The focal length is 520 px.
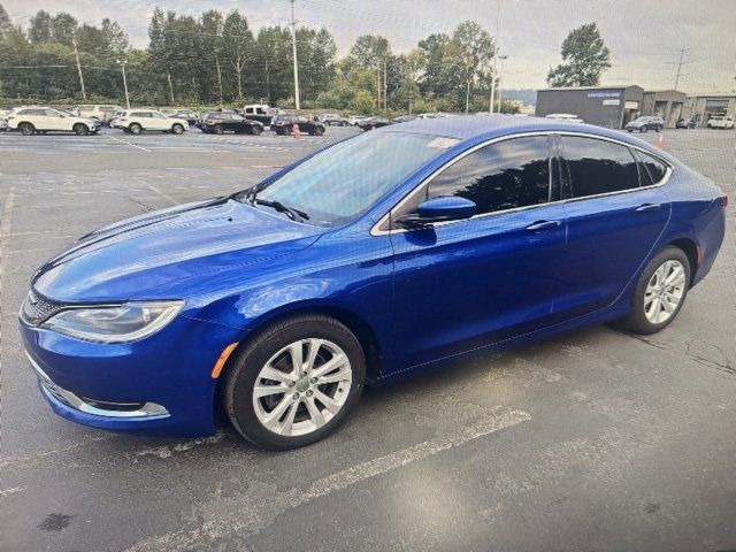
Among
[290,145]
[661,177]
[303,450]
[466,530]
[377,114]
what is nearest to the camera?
[466,530]

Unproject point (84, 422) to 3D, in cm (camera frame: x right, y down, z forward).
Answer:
(-125, 65, 229)

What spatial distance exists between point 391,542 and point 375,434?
0.74 metres

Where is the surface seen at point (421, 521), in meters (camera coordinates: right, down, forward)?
(0.23, 1.04, 2.19)

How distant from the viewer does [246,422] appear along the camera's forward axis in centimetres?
245

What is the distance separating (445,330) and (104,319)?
1723mm

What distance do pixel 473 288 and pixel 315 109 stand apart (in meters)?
76.5

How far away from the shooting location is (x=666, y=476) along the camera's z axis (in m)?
2.48

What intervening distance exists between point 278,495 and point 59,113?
103 ft

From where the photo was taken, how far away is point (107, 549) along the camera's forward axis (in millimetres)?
2031

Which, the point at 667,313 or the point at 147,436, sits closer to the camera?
the point at 147,436

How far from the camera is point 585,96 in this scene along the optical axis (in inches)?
2422

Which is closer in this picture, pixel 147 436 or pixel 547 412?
pixel 147 436

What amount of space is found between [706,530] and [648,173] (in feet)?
8.33

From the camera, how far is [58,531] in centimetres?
211

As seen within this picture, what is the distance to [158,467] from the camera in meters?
2.51

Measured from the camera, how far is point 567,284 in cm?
336

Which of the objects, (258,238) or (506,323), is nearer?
(258,238)

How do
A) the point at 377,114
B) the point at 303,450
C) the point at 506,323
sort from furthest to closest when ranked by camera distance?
the point at 377,114 > the point at 506,323 > the point at 303,450

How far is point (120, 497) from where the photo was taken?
231cm

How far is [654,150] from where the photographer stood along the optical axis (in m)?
4.00

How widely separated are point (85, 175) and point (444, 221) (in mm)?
12460

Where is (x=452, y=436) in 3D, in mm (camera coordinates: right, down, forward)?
(451, 855, 2764)
